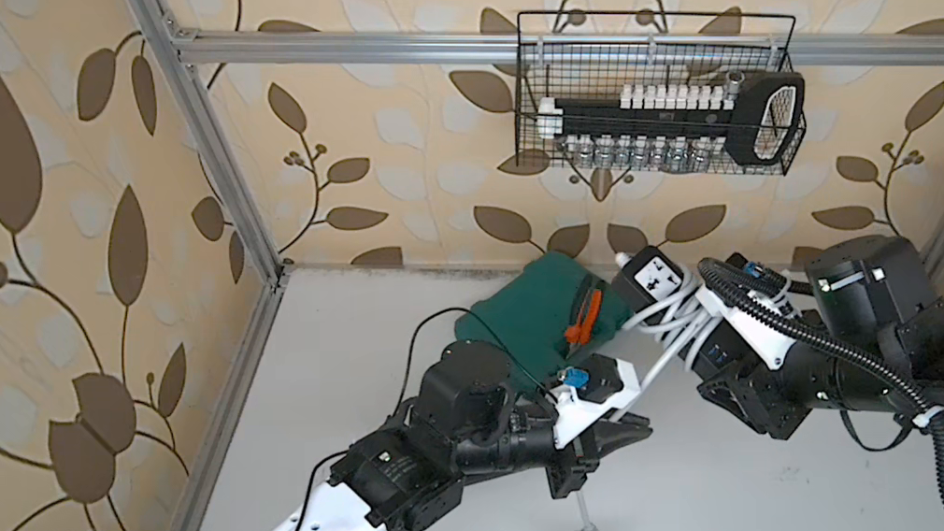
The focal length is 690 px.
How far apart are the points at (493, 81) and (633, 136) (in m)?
0.248
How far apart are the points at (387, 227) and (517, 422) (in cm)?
71.4
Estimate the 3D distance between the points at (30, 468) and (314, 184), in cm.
59.0
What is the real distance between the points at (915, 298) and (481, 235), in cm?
86.0
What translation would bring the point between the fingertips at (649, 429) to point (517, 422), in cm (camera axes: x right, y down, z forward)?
-12.2, -1.5, -6.6
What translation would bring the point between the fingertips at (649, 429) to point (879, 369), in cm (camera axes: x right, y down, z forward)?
10.8, -6.8, -23.9
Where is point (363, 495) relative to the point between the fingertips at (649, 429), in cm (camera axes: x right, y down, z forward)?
-23.2, 3.0, -14.6
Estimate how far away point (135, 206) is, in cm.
89.8
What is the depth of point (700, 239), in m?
1.219
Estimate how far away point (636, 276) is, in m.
0.624
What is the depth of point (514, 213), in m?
1.182
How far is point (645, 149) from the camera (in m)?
0.893
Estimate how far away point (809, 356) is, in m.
0.526
